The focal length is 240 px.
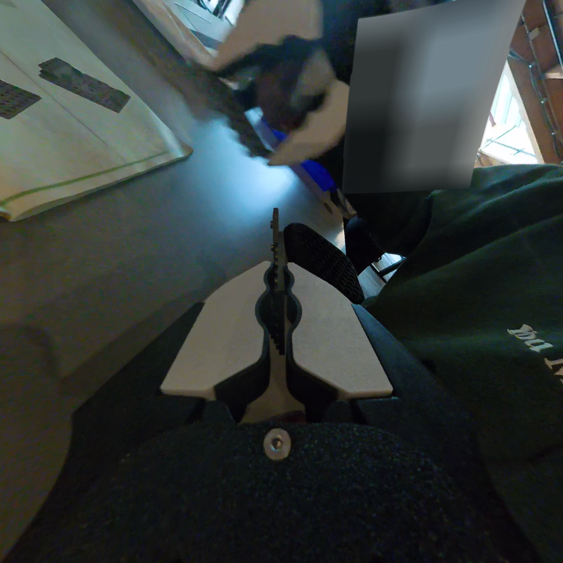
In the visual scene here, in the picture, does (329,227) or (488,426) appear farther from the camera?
(329,227)

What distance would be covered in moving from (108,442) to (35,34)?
33.0 cm

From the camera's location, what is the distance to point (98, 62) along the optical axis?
0.238m

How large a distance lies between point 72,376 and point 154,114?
0.910 feet

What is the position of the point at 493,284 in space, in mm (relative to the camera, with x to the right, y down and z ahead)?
(223, 4, 249)

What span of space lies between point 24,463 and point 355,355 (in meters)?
0.136

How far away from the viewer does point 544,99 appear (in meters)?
3.534

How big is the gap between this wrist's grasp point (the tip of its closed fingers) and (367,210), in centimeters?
29.5

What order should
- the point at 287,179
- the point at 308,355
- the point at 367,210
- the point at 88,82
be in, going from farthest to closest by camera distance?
1. the point at 287,179
2. the point at 367,210
3. the point at 88,82
4. the point at 308,355

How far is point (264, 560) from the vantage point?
0.118ft

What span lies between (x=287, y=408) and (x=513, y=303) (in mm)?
236

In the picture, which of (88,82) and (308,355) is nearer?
(308,355)

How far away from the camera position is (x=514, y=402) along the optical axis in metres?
0.176

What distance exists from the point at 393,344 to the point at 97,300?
15.7cm

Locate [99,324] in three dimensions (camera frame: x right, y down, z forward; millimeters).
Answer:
(-103, 24, 134)

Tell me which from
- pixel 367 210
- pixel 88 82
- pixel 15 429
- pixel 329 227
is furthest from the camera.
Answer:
pixel 329 227

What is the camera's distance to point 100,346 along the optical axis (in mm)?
129

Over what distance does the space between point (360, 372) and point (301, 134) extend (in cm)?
15.0

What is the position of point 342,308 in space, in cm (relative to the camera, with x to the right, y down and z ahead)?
(2.4, 1.1, 9.3)

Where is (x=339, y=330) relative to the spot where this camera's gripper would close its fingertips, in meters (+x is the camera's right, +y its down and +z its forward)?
(0.022, 0.026, -0.061)

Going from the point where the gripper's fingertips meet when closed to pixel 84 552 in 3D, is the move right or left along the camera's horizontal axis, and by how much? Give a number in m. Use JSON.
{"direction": "left", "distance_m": 0.029}

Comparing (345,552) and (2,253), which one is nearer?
(345,552)

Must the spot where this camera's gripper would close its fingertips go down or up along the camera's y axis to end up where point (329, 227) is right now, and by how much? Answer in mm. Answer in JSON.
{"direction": "up", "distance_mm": 112}

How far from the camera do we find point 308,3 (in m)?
0.149

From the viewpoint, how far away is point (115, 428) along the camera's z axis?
0.055 m

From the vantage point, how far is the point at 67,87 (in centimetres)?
19.5

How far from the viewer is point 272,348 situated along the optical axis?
0.723ft
